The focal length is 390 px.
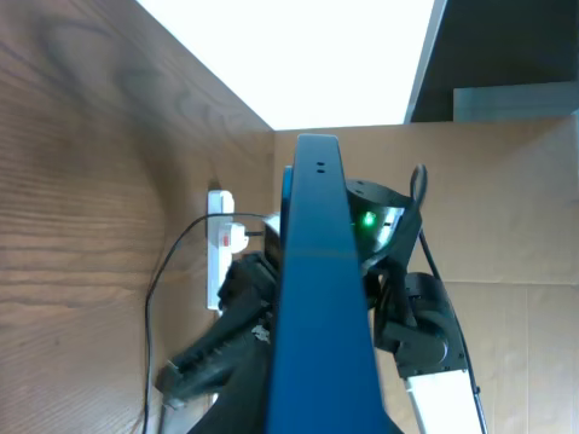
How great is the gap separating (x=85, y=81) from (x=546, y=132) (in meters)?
0.99

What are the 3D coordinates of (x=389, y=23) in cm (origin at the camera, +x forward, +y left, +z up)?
(54.7, -14.2, 27.3)

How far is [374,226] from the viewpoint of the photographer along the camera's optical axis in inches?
11.67

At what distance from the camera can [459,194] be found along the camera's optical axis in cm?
97.9

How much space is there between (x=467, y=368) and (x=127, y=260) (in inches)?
14.72

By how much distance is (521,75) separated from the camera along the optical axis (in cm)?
86.7

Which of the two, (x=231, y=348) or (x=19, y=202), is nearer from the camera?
(x=231, y=348)

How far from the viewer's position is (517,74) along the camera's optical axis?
862 mm

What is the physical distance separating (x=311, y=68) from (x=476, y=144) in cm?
51.6

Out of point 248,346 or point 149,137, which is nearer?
point 248,346

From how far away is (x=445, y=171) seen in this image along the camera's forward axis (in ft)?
3.24

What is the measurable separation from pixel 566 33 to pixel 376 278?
787 mm

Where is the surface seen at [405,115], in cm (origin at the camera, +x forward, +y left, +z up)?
(95.9, -28.6, 25.1)

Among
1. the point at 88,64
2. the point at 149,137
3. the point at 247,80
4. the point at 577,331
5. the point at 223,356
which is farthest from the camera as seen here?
the point at 577,331

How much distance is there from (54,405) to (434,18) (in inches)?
25.10

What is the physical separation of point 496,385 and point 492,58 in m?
0.78

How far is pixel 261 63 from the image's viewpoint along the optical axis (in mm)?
680

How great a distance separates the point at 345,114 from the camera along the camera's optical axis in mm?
957

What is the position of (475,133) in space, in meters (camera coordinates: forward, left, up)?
(0.969, -0.468, 0.210)

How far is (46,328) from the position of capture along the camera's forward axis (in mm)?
351

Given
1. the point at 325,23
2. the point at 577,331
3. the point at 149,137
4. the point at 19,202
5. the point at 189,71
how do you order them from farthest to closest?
1. the point at 577,331
2. the point at 189,71
3. the point at 325,23
4. the point at 149,137
5. the point at 19,202

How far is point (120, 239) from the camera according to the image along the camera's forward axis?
1.484 feet

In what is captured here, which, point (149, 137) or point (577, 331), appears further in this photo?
point (577, 331)
